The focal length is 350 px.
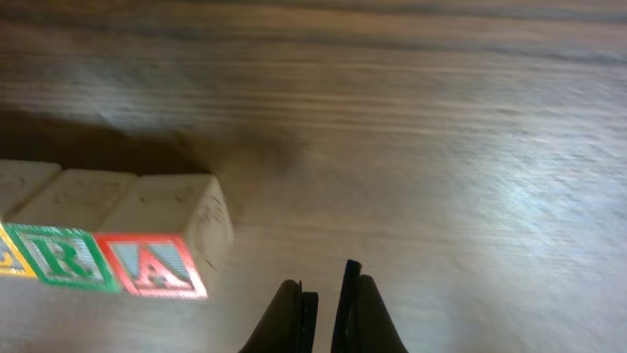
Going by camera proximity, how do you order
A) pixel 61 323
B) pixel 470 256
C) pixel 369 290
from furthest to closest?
pixel 61 323 → pixel 470 256 → pixel 369 290

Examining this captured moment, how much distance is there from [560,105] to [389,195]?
5.6cm

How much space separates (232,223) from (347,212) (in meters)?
0.04

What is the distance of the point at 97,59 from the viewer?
0.10 m

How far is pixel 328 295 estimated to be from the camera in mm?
158

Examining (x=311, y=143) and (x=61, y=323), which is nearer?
(x=311, y=143)

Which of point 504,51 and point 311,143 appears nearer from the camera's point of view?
point 504,51

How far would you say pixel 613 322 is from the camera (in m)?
0.15

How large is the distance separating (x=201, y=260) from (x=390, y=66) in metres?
0.08

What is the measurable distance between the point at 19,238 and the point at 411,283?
142 millimetres

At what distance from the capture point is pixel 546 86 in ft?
0.31

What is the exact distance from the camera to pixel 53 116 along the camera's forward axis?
116 millimetres

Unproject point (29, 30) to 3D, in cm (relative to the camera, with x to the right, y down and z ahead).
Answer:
(-8.4, -4.3, 9.9)

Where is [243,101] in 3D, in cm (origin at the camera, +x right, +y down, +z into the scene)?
(-2.2, -2.3, 10.6)

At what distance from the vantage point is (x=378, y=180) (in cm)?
11.9

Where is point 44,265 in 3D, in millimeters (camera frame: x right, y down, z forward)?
(-88, 29, 110)

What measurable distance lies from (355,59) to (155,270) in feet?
0.29

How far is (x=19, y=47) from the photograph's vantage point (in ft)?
0.34

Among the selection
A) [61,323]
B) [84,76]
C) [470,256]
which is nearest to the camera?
[84,76]

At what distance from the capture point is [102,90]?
108 millimetres

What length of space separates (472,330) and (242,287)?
4.29 inches

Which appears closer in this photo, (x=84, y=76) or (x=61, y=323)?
(x=84, y=76)

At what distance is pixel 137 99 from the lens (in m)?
0.11
